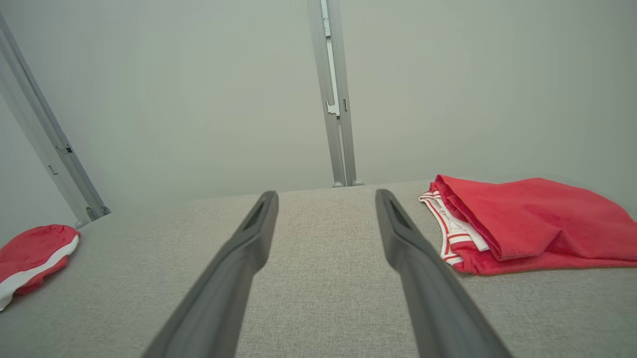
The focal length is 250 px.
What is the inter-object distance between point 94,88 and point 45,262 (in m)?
0.65

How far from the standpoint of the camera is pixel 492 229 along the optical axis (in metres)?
0.26

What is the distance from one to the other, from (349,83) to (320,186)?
335 millimetres

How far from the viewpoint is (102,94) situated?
77.7 centimetres

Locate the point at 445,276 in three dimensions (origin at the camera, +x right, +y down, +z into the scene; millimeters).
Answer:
(35, 27, 68)

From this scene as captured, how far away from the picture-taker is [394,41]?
62.6 cm

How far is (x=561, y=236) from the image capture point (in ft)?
0.82

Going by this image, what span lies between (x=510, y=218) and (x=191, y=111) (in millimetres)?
829

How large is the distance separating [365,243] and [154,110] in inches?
31.71

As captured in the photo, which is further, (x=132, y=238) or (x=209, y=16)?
(x=209, y=16)

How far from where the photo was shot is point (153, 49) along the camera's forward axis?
703mm

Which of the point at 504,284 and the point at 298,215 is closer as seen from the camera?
the point at 504,284

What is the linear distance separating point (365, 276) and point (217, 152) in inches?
27.34

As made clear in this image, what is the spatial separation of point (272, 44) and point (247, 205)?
0.45 metres

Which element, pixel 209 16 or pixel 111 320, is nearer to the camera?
pixel 111 320

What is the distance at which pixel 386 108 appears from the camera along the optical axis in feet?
2.29

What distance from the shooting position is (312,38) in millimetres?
649

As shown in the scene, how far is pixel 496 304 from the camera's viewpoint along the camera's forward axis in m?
0.22

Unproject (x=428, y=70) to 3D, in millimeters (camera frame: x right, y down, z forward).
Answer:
(292, -285, 644)

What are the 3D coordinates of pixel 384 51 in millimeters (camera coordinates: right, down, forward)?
(173, -330, 639)

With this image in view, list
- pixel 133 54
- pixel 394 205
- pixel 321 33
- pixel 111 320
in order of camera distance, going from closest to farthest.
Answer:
pixel 394 205 → pixel 111 320 → pixel 321 33 → pixel 133 54

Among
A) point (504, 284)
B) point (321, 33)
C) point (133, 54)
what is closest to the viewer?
point (504, 284)

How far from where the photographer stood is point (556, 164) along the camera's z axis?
27.45 inches
